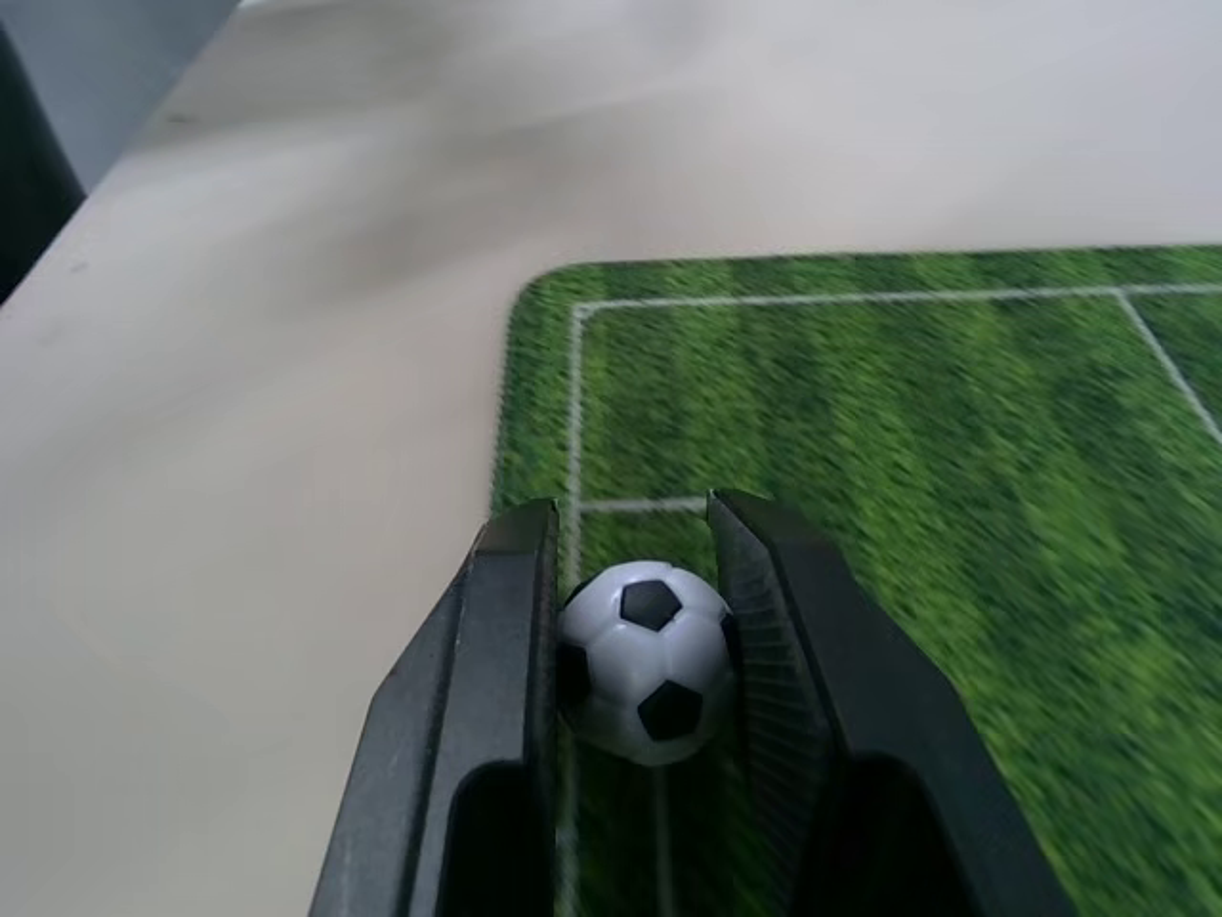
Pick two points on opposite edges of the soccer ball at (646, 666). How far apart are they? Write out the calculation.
True size ≈ 2.1 cm
Opposite edges: (646, 562), (646, 765)
Size in the image = 765 - 562 = 203 px
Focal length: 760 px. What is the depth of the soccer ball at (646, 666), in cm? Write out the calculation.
Depth = focal length · true size / size in the image = 760 · 2.1 / 203 = 7.9 cm
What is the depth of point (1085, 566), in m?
0.106
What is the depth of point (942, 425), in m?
0.122
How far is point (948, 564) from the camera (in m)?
0.107
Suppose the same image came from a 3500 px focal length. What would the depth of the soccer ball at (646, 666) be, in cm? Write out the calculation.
Depth = focal length · true size / size in the image = 3500 · 2.1 / 203 = 36.2 cm
